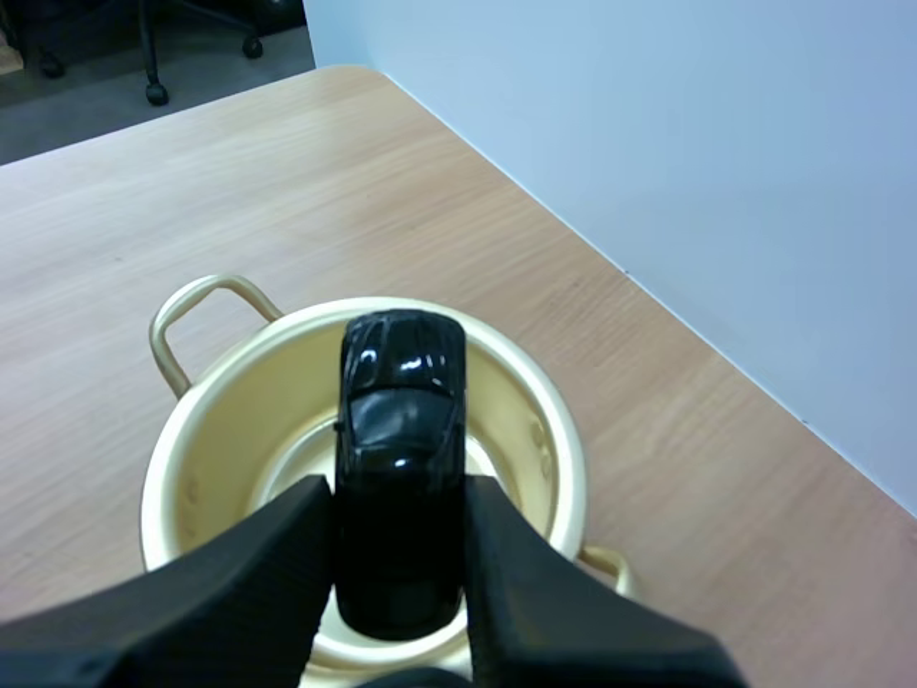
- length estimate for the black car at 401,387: 70mm
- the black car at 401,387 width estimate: 26mm
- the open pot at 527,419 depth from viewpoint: 227mm
